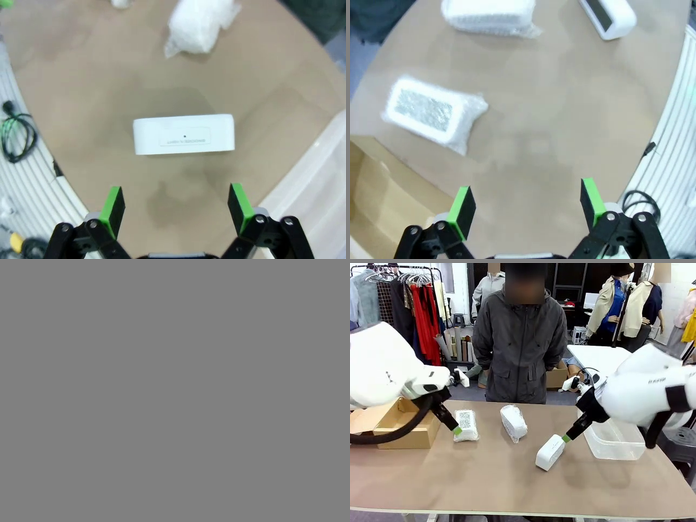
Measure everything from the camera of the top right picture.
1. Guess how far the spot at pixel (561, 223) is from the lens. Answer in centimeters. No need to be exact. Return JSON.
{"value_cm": 31}
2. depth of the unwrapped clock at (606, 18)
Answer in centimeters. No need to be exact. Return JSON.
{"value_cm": 28}
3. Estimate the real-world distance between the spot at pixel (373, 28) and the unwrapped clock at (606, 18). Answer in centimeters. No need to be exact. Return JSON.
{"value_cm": 62}
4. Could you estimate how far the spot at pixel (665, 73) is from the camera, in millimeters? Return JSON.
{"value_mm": 323}
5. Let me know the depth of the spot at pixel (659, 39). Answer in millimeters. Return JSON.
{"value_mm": 328}
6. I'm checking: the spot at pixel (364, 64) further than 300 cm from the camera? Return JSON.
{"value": false}
